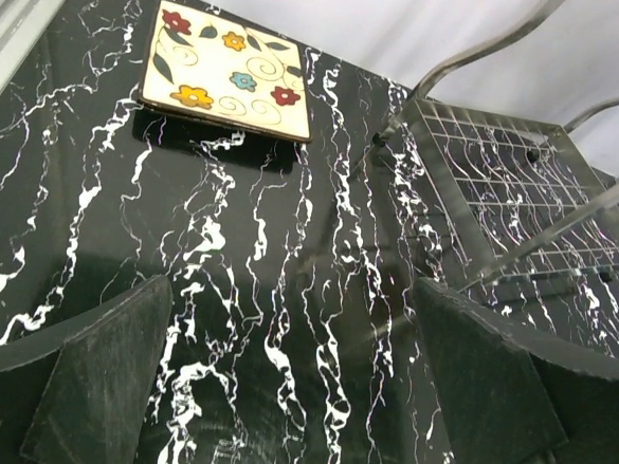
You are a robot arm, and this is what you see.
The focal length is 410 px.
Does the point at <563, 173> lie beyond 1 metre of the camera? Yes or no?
no

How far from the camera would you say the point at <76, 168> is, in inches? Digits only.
15.9

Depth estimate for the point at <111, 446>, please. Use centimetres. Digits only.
9.7

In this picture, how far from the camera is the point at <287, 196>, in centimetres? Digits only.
50.1

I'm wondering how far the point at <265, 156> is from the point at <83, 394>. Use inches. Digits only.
17.8

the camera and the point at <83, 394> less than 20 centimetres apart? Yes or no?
yes

